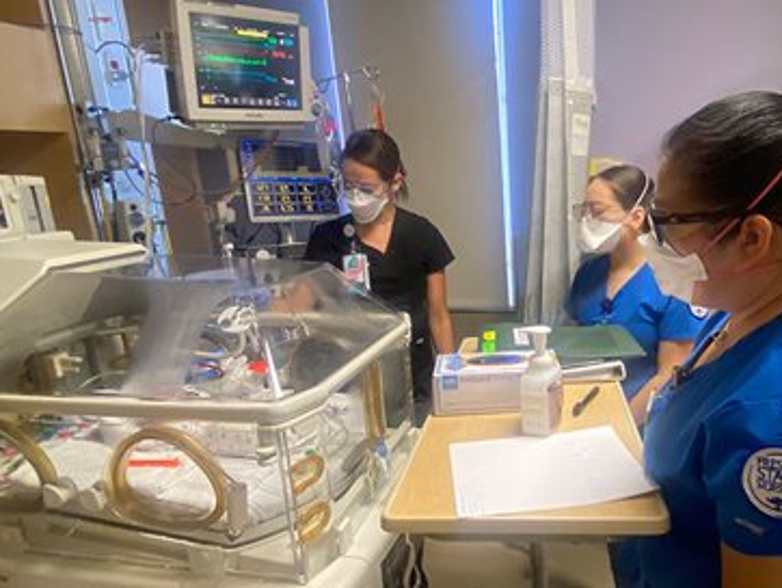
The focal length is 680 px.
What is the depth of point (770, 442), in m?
0.705
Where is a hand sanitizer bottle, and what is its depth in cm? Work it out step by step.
Position in the image: (541, 388)
Opposite edges: (541, 327), (541, 435)
Span in the image = 435 − 327 = 108 px
Real span ≈ 16.9 cm
Depth = focal length × real span ÷ span in the image = 680 × 16.9 ÷ 108 = 106.4 cm
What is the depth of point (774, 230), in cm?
77.0
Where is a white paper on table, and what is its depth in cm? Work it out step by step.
Position in the image: (543, 472)
Opposite edges: (454, 478), (640, 465)
Span in the image = √((640 − 454)² + (478 − 465)²) = 186 px
Real span ≈ 26.3 cm
Depth = focal length × real span ÷ span in the image = 680 × 26.3 ÷ 186 = 96.2 cm
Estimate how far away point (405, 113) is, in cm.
232.3
